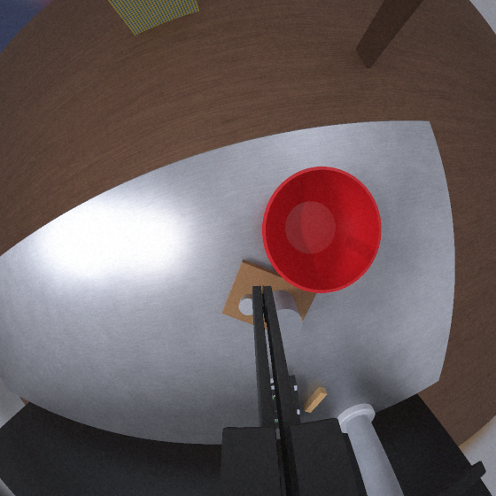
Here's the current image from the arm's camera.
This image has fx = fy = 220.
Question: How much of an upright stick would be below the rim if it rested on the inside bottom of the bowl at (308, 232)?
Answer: 7.3 centimeters

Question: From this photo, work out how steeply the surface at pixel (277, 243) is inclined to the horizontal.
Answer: 61°

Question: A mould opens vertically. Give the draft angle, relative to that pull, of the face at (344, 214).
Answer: 33°

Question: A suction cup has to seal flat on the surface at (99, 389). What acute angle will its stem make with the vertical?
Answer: 0°

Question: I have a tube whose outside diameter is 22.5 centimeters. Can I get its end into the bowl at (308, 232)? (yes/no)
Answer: no

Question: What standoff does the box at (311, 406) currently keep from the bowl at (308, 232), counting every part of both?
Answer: 22.7 centimeters

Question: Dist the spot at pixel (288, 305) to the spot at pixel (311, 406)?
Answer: 25.6 centimeters

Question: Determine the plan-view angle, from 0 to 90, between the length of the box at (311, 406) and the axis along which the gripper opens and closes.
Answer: 65°

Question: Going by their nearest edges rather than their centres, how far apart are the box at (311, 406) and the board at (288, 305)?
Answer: 14.1 centimeters

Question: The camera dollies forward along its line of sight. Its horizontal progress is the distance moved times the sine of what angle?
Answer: 8°

